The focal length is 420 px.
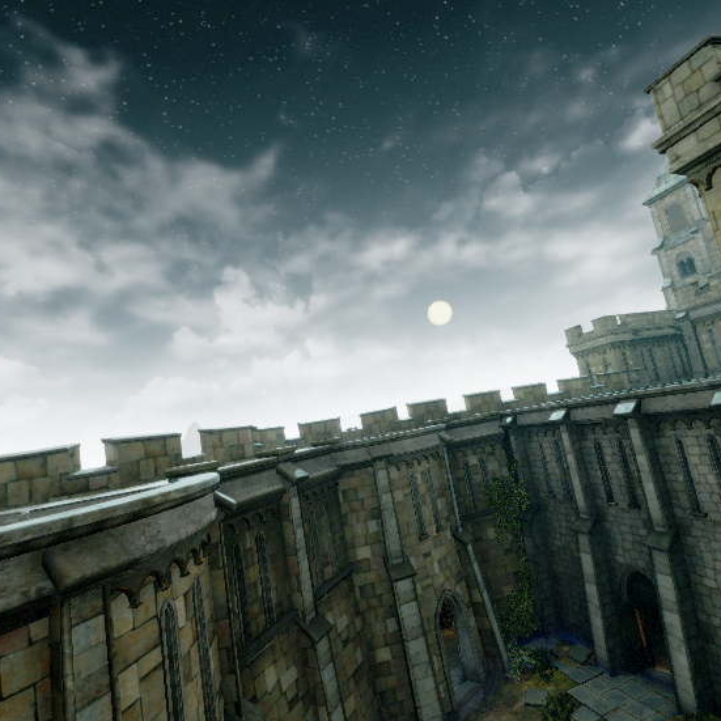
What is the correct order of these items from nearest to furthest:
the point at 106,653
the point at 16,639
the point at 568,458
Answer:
the point at 16,639 → the point at 106,653 → the point at 568,458

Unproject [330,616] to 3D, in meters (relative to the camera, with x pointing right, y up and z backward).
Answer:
(-1.00, -8.56, -13.74)

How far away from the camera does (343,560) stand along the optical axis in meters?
15.4

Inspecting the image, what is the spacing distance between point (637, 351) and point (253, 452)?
30.5 m

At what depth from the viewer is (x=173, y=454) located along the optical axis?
14069mm

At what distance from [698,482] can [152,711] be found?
1580 centimetres

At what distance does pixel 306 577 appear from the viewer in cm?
1262

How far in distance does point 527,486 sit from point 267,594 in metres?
13.8

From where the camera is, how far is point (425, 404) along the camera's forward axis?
80.5 feet

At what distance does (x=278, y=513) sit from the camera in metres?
12.8

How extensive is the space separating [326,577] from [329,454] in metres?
4.21

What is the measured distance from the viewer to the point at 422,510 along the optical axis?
16851 mm

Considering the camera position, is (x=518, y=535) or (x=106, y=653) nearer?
(x=106, y=653)

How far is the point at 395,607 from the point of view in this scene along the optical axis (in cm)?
1534

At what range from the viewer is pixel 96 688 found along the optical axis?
4877mm

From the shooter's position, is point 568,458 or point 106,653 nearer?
point 106,653

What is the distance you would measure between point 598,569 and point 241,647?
45.7ft

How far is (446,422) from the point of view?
66.7ft

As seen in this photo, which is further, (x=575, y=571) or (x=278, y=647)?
(x=575, y=571)

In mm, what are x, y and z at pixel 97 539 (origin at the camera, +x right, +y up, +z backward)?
(-3344, -2298, -5280)

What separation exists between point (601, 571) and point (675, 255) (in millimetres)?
46224

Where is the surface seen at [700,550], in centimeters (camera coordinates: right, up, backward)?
(1103, -620, -1349)

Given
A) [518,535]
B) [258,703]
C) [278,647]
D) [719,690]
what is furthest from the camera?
[518,535]
